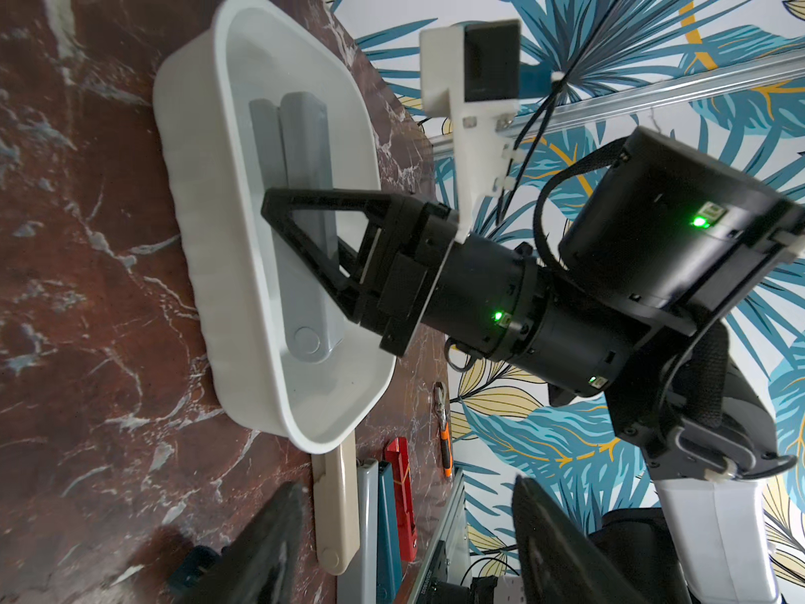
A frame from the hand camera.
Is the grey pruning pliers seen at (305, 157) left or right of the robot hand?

left

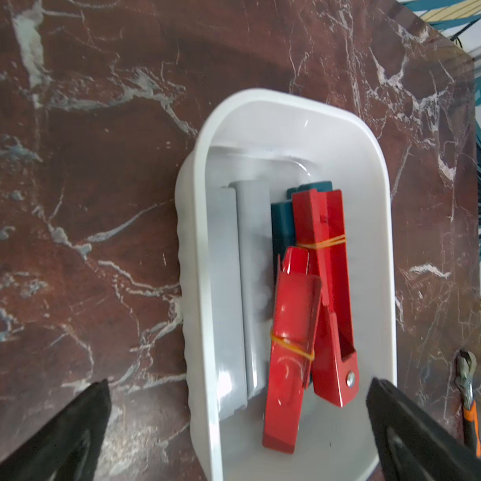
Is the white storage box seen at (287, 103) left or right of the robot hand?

right

